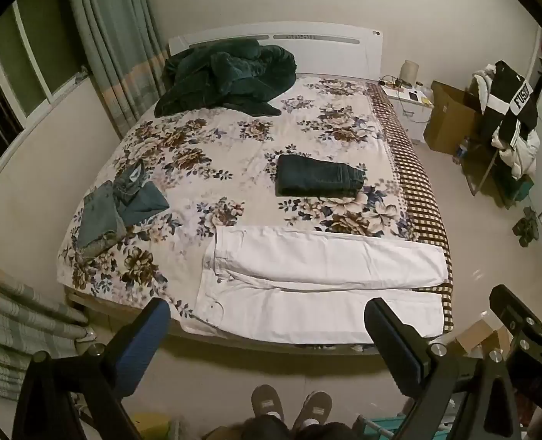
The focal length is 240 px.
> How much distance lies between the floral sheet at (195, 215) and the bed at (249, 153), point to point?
about 0.385 m
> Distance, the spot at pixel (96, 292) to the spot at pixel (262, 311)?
about 0.674 m
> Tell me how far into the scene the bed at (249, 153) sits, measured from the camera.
about 1.053 m
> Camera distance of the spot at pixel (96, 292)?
about 0.734 m
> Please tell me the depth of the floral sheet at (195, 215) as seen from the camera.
about 0.872 m
